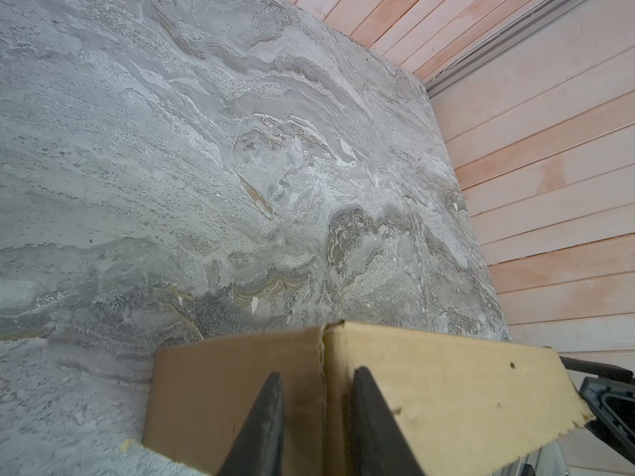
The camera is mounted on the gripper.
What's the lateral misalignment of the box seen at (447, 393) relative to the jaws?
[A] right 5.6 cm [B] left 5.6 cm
A
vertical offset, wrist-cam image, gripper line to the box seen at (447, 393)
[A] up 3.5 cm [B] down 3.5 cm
B
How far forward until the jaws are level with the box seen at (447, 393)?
2.2 cm
